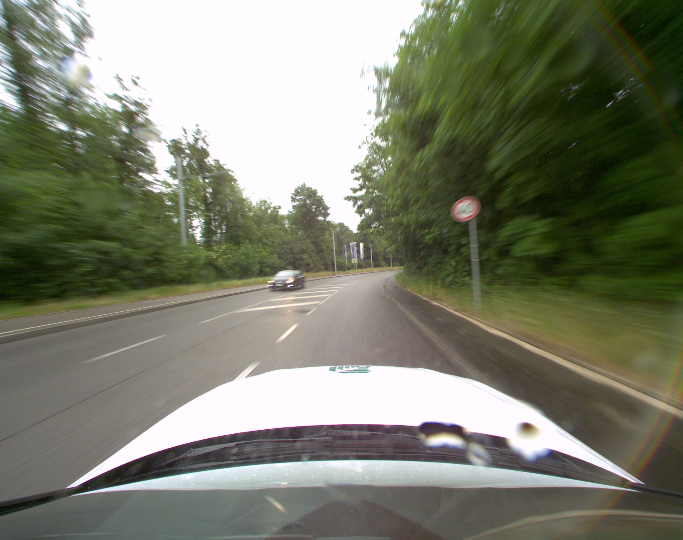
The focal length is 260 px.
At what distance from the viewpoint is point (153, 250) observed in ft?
49.8

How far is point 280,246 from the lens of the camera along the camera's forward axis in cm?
3907

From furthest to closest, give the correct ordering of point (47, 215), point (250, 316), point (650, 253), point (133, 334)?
point (47, 215)
point (250, 316)
point (133, 334)
point (650, 253)

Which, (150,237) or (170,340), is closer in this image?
(170,340)

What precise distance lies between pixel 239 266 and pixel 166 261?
12976 mm

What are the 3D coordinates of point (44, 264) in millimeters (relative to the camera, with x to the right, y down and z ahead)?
(-13960, -189, 11814)

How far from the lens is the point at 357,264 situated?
73854mm

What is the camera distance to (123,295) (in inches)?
506

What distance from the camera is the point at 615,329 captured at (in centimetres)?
323

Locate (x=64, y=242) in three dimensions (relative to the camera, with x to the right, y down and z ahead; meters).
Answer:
(-12.81, -1.18, 11.60)

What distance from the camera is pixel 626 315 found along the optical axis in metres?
3.99

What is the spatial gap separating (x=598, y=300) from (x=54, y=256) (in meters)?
18.3

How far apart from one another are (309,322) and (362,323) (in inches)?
58.4

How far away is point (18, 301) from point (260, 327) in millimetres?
11524

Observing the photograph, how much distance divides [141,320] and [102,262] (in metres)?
7.91

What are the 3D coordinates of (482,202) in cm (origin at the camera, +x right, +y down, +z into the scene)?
(505, -244, 950)

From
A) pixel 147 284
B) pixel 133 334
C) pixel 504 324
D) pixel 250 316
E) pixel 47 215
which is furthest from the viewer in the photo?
pixel 147 284

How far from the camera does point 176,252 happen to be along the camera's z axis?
59.3ft

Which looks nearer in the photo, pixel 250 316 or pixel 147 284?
pixel 250 316

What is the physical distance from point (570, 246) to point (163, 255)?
20.5 meters

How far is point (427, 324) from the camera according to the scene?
6352 millimetres

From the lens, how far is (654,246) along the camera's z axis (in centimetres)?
385

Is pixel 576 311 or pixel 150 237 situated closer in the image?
pixel 576 311
